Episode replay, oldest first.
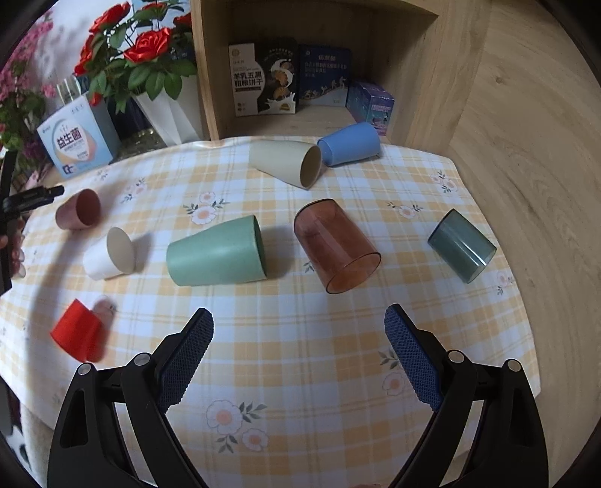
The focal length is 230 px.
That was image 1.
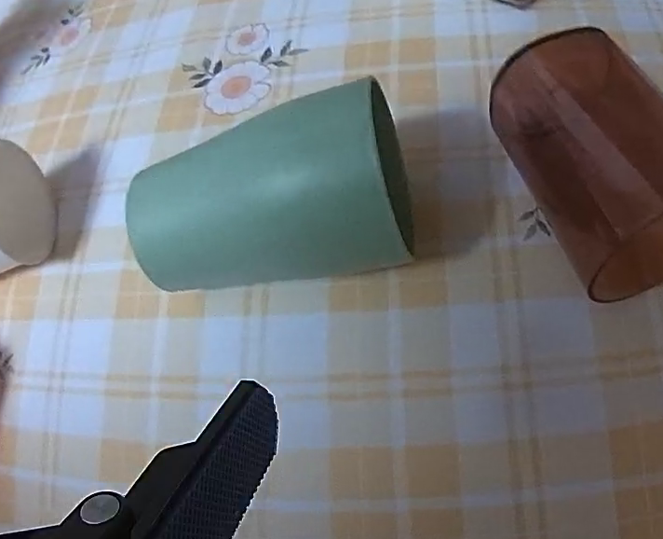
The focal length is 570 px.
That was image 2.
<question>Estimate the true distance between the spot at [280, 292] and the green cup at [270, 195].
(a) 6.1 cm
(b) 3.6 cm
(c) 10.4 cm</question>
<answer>a</answer>
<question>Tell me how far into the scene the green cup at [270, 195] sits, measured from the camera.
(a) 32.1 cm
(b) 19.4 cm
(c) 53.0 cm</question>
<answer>b</answer>
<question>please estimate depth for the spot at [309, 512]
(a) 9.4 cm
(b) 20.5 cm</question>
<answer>b</answer>
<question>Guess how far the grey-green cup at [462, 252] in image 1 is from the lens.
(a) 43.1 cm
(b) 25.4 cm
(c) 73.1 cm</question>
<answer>b</answer>
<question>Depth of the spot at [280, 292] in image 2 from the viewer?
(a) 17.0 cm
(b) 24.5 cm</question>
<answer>b</answer>
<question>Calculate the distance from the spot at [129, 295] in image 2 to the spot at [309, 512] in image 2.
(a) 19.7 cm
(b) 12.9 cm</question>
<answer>b</answer>
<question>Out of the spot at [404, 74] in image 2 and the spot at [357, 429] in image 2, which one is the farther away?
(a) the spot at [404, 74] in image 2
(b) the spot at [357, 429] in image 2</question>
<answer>a</answer>
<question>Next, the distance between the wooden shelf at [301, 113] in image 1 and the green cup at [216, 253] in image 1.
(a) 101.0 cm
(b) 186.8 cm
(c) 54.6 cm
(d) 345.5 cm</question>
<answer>c</answer>
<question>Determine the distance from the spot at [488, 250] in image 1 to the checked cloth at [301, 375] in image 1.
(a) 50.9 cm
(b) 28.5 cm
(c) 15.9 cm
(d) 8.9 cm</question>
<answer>b</answer>
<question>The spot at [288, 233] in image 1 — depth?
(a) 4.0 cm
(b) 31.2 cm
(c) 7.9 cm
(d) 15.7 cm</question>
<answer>b</answer>
